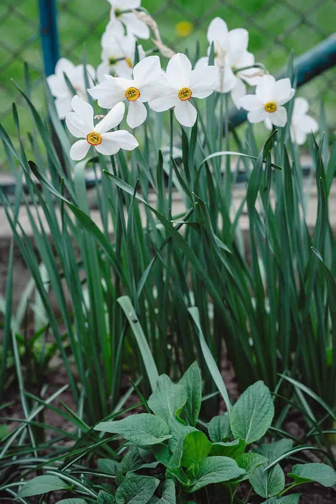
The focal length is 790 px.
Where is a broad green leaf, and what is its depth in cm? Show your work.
Location: (138, 429)
Endpoints: (95, 426), (168, 431)
Apparent size = sqrt((168 - 95)**2 + (431 - 426)**2) = 73 px
Physical size ~ 5.8 cm
Depth = focal length * physical size / apparent size = 790 * 5.8 / 73 = 62.8 cm
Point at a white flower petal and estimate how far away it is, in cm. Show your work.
Location: (110, 91)
Endpoints: (94, 98), (132, 81)
Apparent size = sqrt((132 - 94)**2 + (98 - 81)**2) = 42 px
Physical size ~ 3.3 cm
Depth = focal length * physical size / apparent size = 790 * 3.3 / 42 = 62.1 cm
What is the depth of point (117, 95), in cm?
63.7
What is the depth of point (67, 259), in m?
0.737
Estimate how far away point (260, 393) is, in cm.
67.3
